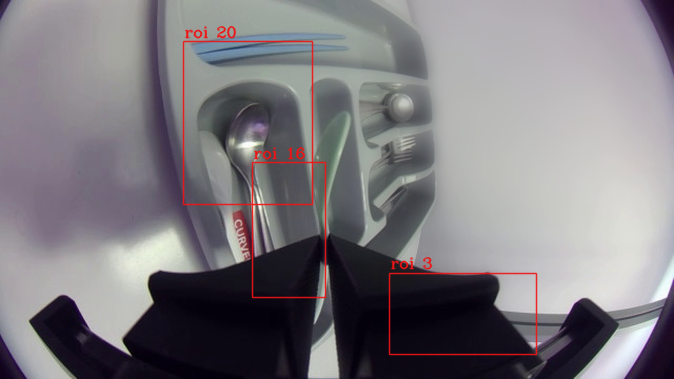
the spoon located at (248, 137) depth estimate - 127 mm
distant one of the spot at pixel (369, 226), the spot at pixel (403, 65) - The spot at pixel (403, 65)
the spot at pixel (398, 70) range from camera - 339 mm
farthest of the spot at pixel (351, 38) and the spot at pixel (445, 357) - The spot at pixel (351, 38)
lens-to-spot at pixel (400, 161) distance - 349 mm
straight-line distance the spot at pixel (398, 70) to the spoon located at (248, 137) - 301 mm
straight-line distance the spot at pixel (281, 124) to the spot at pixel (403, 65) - 285 mm
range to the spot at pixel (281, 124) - 135 mm
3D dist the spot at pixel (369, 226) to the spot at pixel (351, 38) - 206 mm
